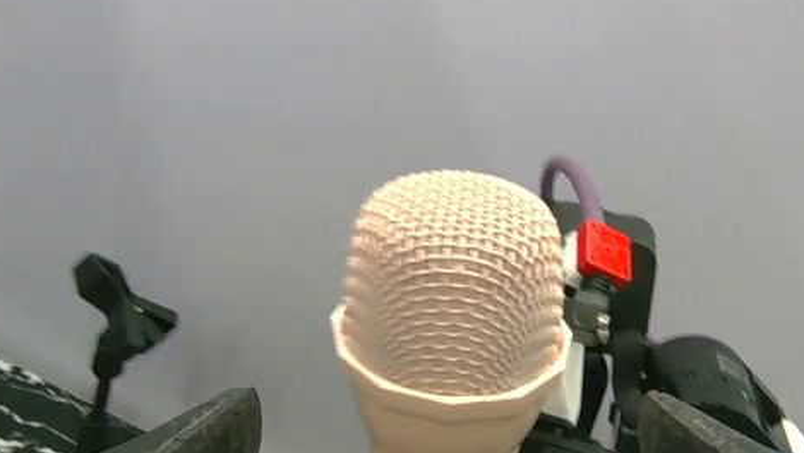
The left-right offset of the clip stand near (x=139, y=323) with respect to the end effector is 9.0 inches left.
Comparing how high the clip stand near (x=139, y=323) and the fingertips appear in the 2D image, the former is higher.
